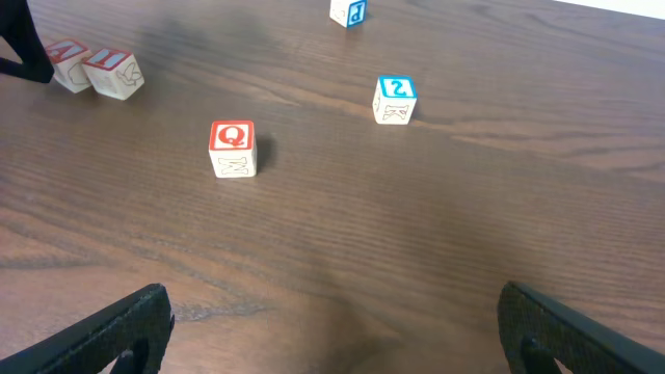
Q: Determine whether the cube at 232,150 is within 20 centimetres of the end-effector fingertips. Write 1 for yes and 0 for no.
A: 1
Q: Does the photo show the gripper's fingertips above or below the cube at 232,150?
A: below
